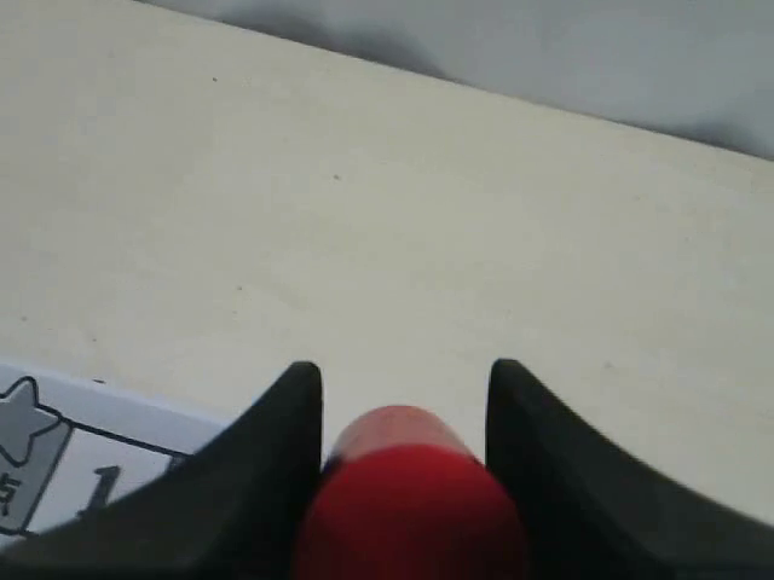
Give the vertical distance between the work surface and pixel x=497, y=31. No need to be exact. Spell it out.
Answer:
Four centimetres
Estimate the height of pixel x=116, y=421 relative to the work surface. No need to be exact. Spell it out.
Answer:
Zero centimetres
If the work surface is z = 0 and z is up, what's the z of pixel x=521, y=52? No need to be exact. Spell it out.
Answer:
Three centimetres
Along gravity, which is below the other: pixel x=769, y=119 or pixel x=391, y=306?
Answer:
Pixel x=391, y=306
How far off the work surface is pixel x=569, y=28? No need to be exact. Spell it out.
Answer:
Five centimetres
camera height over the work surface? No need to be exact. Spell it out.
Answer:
Twenty-nine centimetres
